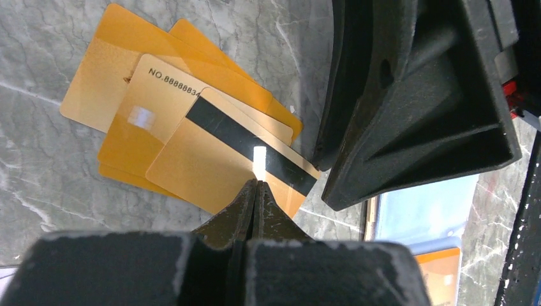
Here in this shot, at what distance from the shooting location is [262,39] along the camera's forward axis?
145mm

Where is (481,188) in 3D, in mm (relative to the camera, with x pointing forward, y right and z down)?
(236, 183, 29)

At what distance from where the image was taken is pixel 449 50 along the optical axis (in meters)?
0.089

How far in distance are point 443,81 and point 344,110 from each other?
0.052 meters

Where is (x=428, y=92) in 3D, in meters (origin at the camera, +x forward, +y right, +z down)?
(0.100, 0.058, -0.023)

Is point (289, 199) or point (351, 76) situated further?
point (289, 199)

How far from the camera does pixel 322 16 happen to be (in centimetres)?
15.5

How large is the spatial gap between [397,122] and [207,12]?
101mm

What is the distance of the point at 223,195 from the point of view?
0.493ft

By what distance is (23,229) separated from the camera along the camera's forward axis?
12.1 centimetres

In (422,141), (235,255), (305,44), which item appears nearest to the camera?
(235,255)

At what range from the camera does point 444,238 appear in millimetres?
220

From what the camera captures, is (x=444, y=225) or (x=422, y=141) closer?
(x=422, y=141)

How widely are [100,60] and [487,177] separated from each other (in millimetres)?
295

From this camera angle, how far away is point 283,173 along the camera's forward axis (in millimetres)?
161

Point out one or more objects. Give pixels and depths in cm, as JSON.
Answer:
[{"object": "credit cards", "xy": [127, 95], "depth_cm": 12.6}, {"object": "top card", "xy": [205, 162], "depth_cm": 14.3}]

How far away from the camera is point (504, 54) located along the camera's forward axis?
9.4cm

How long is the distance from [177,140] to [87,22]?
6.3 cm
